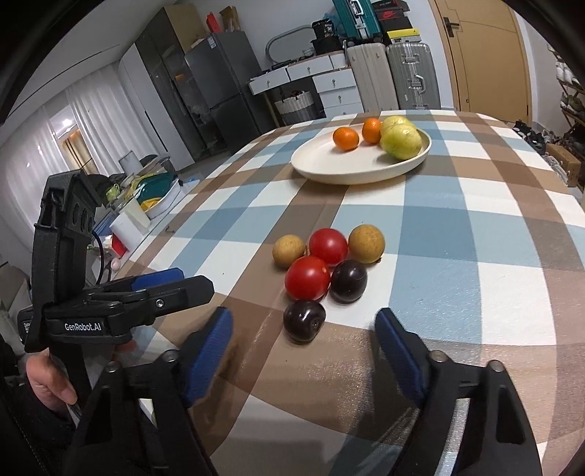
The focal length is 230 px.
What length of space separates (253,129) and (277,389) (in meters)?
2.71

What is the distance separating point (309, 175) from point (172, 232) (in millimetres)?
278

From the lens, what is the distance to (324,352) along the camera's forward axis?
0.477 ft

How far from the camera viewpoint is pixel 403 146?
255 mm

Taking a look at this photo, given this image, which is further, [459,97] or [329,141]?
[459,97]

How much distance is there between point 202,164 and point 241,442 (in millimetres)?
3573

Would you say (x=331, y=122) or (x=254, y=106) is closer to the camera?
(x=331, y=122)

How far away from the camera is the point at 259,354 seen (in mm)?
158

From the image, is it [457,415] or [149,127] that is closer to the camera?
[457,415]

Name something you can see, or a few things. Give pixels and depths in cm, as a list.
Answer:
- checked worktop [475,220]: 17.6 cm
- cream oval plate [318,161]: 35.4 cm

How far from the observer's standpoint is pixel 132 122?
2478 millimetres

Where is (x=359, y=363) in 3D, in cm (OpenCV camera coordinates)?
(3.7, 7.2, 13.2)

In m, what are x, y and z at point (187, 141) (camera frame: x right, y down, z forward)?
(-1.810, -1.754, 2.859)

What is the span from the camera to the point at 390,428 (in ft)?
0.31

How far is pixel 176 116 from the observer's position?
8.299ft

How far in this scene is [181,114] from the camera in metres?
2.49

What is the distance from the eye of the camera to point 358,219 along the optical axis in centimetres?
23.2

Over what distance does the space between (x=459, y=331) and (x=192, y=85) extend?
3392 millimetres
